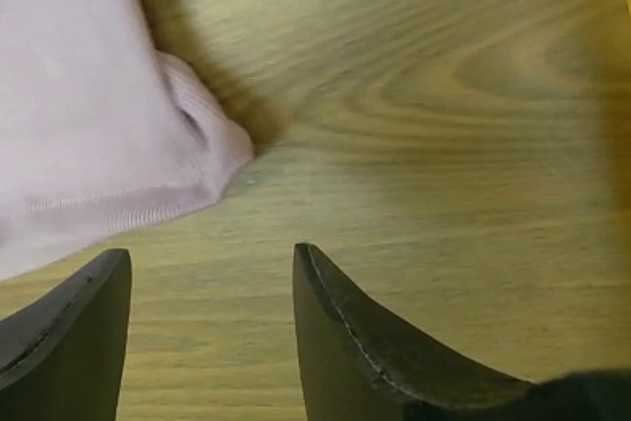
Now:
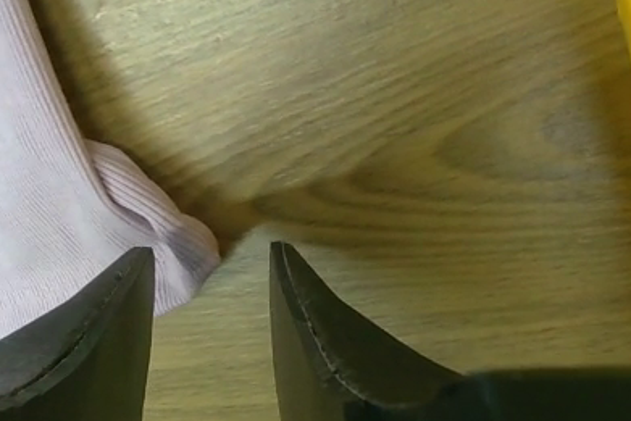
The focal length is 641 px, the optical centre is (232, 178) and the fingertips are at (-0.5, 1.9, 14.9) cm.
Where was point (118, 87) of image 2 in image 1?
[187, 6]
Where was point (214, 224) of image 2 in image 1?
[257, 130]
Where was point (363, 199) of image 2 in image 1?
[391, 111]
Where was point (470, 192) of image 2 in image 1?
[481, 108]
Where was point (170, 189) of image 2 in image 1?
[223, 98]
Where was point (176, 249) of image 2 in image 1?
[219, 153]
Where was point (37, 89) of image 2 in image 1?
[117, 3]
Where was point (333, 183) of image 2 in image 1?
[366, 96]
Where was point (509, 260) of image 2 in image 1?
[509, 168]
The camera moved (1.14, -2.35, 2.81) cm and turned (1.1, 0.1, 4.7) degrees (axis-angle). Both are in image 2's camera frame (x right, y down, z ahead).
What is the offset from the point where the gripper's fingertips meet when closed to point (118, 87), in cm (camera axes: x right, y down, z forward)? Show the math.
Same point in image 1: (187, 6)
Lens distortion: small
Corrected for the turn = (187, 6) rotated by (-1.1, -0.1, -4.7) degrees = (173, 23)
Shift in y = 23 − 87 = -64 px
Pixels from centre = 23 − 178 = -155 px
Depth = (focal length × move down − pixels from centre × move ahead) ÷ shift = (641 × (-2.35) − (-155) × 2.81) ÷ (-64) = (-1506.35 − (-435.55)) ÷ (-64) = -1070.8 ÷ (-64) = 16.7 cm
Right of the camera = (x − centre x) × depth ÷ focal length = (118 − 232) × 16.7 ÷ 641 = -3.0 cm
Down from the camera = (y − centre y) × depth ÷ focal length = (87 − 178) × 16.7 ÷ 641 = -2.4 cm
Offset = (right, down, depth) − fingertips = (-3.0, -2.4, 16.7) − (-0.5, 1.9, 14.9) = (-2.5, -4.3, 1.8) cm
Between the fingers? no
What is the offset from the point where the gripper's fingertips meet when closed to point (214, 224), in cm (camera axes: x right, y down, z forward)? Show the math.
Same point in image 1: (257, 130)
Lens distortion: small
Corrected for the turn = (257, 130) rotated by (-1.1, -0.1, -4.7) degrees = (252, 141)
Shift in y = 141 − 224 = -83 px
Pixels from centre = 141 − 178 = -37 px
Depth = (focal length × move down − pixels from centre × move ahead) ÷ shift = (641 × (-2.35) − (-37) × 2.81) ÷ (-83) = (-1506.35 − (-103.97)) ÷ (-83) = -1402.38 ÷ (-83) = 16.9 cm
Right of the camera = (x − centre x) × depth ÷ focal length = (214 − 232) × 16.9 ÷ 641 = -0.5 cm
Down from the camera = (y − centre y) × depth ÷ focal length = (224 − 178) × 16.9 ÷ 641 = 1.2 cm
Offset = (right, down, depth) − fingertips = (-0.5, 1.2, 16.9) − (-0.5, 1.9, 14.9) = (0.0, -0.7, 2.0) cm
Between the fingers? no
